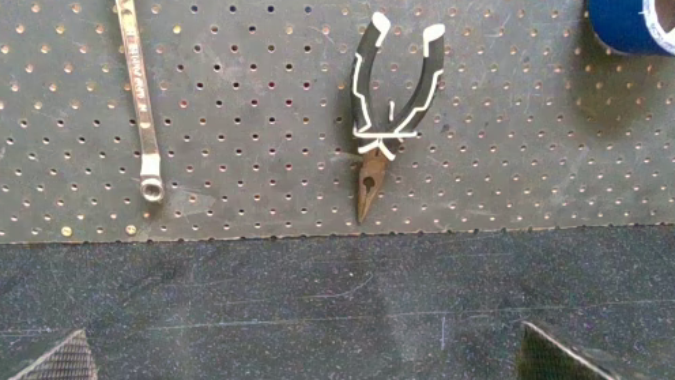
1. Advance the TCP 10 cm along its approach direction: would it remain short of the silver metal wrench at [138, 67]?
yes
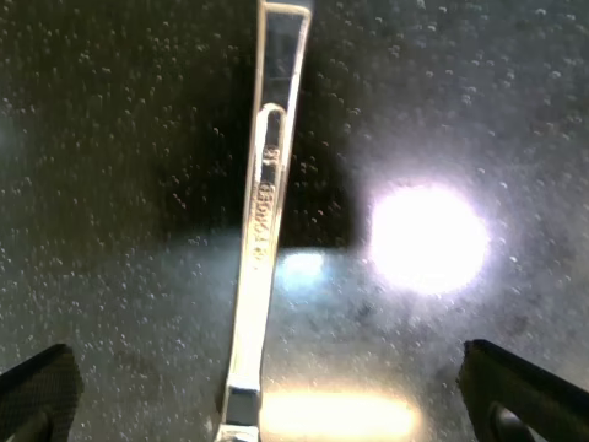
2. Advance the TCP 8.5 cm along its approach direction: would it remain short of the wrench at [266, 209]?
no
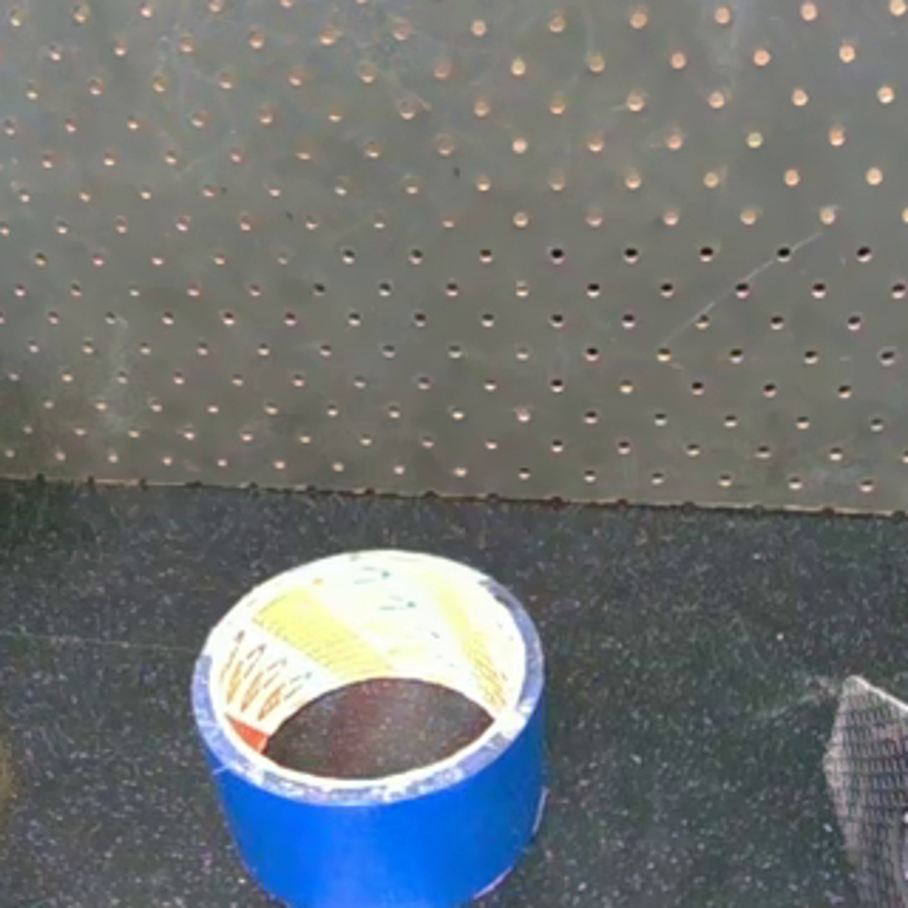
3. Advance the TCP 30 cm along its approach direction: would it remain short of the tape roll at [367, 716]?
no
